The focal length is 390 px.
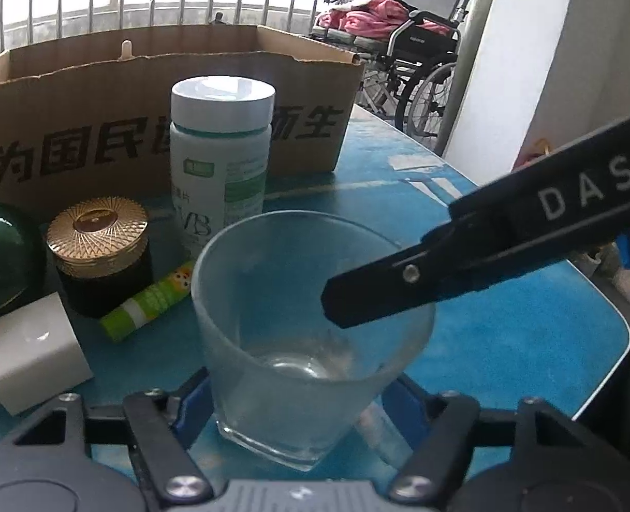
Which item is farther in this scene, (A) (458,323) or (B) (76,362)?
(A) (458,323)

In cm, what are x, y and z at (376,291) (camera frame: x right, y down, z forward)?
(1.8, 1.0, 11.1)

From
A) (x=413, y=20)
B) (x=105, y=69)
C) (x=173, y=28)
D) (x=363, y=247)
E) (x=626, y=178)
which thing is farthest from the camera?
(x=413, y=20)

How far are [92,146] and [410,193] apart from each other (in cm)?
28.1

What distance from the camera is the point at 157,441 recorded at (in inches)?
2.78

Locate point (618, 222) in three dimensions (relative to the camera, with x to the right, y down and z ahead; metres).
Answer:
(0.068, -0.009, 0.067)

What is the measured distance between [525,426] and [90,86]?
0.891 feet

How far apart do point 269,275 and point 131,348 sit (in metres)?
0.088

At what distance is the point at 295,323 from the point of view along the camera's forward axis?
0.539 ft

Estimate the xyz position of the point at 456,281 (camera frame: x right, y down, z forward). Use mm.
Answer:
(37, 6, 97)

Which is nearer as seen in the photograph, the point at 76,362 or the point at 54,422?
the point at 54,422

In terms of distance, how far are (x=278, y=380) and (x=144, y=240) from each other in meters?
0.129

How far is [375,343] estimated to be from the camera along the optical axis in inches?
5.68

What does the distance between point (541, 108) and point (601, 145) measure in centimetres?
124.5

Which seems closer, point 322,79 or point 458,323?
point 458,323

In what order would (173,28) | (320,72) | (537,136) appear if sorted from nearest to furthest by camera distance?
(320,72) → (173,28) → (537,136)

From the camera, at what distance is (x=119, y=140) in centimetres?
23.5

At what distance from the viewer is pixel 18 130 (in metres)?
0.186

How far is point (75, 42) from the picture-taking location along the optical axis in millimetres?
323

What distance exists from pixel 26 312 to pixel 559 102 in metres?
1.414

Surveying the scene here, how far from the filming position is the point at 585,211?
73 millimetres

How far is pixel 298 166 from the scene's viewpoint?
340mm

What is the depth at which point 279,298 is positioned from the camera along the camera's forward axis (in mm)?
158
